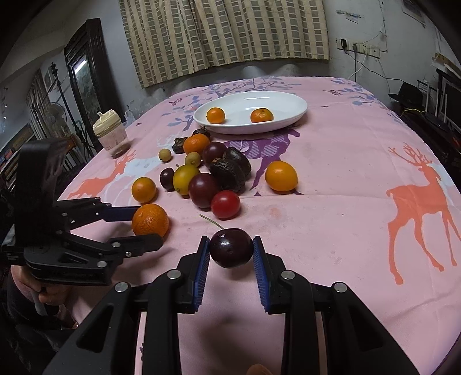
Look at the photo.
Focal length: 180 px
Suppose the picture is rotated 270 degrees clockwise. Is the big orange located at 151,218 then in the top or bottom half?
bottom
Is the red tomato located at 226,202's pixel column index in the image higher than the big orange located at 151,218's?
yes
